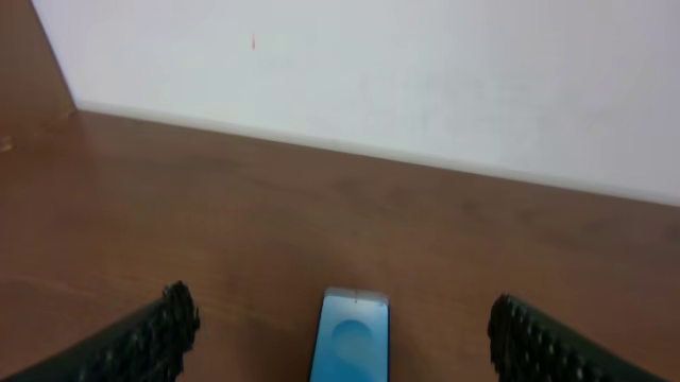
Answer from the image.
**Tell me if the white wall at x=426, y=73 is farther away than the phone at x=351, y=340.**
Yes

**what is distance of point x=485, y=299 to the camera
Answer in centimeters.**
41.1 cm

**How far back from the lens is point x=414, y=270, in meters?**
0.436 m

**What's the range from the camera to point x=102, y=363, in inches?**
2.5 in

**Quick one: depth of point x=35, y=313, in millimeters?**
343 mm

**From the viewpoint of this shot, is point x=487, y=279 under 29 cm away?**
No

